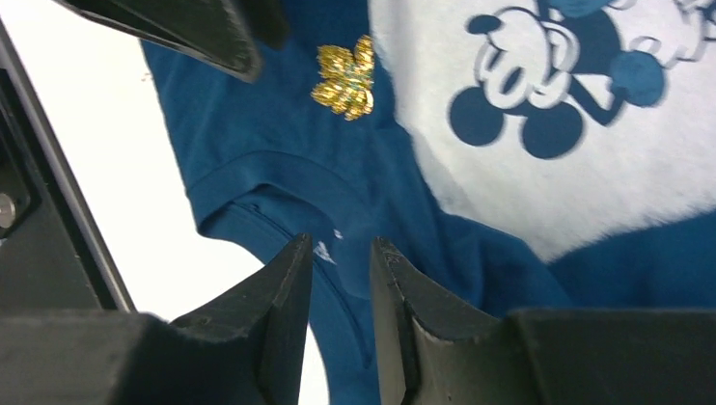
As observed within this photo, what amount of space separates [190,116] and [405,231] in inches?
6.20

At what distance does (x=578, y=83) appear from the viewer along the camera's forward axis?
0.181 meters

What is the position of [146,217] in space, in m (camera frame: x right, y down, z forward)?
(-0.152, 0.011, 0.295)

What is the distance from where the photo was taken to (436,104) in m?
0.206

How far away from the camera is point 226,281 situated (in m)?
0.269

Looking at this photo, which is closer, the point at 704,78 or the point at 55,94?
the point at 704,78

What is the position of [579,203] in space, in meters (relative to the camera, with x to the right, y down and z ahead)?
(0.097, 0.001, 0.186)

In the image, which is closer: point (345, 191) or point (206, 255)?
point (345, 191)

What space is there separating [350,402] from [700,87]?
8.26 inches

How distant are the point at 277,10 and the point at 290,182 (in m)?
0.090

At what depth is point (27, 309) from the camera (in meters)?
0.354

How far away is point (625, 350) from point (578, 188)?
0.171 m

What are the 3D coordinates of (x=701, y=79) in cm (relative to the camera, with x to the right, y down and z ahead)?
(13.5, -4.8, 16.5)

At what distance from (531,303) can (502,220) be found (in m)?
0.040

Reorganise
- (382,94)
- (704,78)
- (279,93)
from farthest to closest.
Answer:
(279,93)
(382,94)
(704,78)

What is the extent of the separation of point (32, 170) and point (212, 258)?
0.200 m

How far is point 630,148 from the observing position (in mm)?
176

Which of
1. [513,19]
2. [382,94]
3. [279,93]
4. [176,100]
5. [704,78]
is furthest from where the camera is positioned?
[176,100]

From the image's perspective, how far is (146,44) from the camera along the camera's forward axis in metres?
0.278

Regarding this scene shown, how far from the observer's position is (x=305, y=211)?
0.235m

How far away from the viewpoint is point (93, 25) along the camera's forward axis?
0.995 feet

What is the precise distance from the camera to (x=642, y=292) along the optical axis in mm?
176

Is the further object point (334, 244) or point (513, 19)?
point (334, 244)
